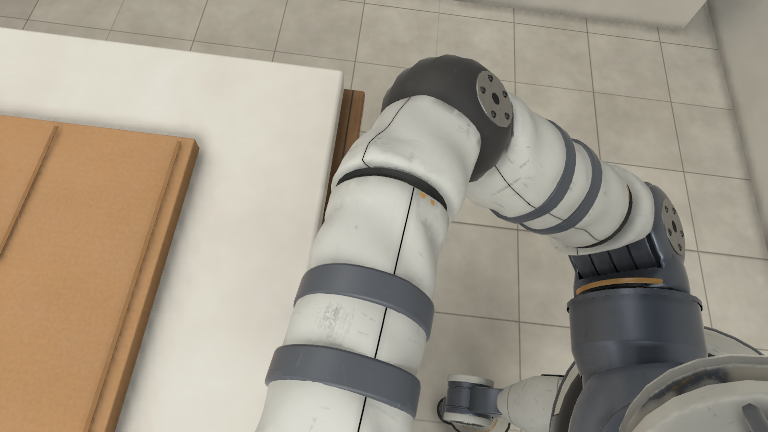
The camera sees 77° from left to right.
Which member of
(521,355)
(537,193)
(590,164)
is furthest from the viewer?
(521,355)

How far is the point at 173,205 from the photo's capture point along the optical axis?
26.71 inches

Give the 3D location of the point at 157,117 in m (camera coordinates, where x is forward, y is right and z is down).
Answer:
(0.767, -0.359, -0.156)

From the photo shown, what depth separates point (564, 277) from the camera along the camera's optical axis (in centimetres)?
150.9

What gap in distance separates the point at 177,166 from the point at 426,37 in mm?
1399

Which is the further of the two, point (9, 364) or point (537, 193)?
point (9, 364)

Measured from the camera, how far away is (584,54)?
1894mm

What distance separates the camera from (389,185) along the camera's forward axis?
24.0 cm

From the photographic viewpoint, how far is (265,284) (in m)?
0.67

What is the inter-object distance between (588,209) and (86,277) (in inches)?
23.89

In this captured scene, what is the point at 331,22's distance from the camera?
186.5 cm

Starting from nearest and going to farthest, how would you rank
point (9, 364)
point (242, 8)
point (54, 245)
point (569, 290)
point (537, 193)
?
point (537, 193) → point (9, 364) → point (54, 245) → point (569, 290) → point (242, 8)

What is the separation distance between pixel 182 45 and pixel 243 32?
0.735 feet

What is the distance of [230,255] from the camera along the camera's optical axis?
68.4cm

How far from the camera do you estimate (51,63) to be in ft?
2.60

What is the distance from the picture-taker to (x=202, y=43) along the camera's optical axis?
177.8 centimetres

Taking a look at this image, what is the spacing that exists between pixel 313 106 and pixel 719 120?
5.618ft

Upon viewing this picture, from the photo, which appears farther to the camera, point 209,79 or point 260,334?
point 209,79

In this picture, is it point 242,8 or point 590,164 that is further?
point 242,8

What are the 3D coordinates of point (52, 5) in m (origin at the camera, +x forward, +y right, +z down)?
(1.799, -1.232, -0.782)

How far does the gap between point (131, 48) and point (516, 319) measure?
3.906ft

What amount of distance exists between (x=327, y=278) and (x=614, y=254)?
360 mm

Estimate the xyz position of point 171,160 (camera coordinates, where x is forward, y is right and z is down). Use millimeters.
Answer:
(702, -308, -81)
